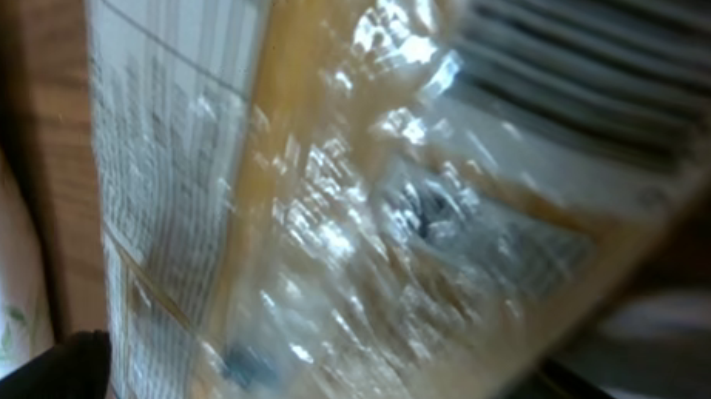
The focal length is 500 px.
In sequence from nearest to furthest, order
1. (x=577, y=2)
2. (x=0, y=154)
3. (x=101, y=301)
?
(x=577, y=2)
(x=0, y=154)
(x=101, y=301)

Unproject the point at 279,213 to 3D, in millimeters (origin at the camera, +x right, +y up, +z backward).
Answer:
(-15, -3, -95)

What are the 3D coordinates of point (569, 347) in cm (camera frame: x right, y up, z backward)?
(3.7, -2.6, -9.3)

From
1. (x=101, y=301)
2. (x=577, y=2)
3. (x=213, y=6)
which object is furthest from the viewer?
(x=101, y=301)

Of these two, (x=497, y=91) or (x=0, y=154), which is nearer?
(x=497, y=91)

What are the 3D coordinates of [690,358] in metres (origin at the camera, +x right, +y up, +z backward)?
(0.051, -0.024, -0.084)

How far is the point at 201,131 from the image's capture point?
98 mm

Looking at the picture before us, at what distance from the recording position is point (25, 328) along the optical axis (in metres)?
0.187

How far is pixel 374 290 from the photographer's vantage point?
0.093 metres

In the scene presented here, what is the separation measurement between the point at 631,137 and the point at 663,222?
14 millimetres

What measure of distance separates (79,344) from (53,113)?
0.082 metres

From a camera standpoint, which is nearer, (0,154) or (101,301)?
(0,154)

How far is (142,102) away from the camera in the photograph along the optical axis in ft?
0.339

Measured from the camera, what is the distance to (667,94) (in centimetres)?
6.6

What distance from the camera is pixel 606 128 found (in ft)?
0.228

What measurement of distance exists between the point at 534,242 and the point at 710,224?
2.2cm

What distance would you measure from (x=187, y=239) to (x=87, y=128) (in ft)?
0.157

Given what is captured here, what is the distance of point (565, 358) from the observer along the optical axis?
95 mm

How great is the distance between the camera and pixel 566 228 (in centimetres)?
7.7

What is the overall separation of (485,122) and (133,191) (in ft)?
0.280

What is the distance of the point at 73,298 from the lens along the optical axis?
19.5cm

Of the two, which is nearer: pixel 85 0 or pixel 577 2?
pixel 577 2

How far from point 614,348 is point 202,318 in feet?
0.283
